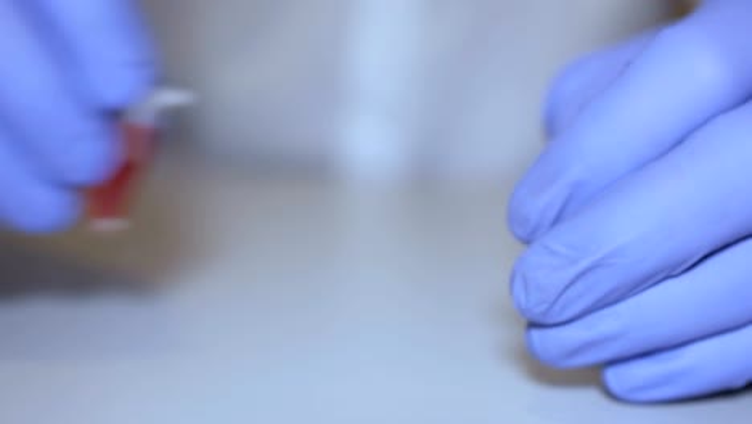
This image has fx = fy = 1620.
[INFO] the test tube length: 38 mm
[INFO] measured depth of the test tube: 385 mm
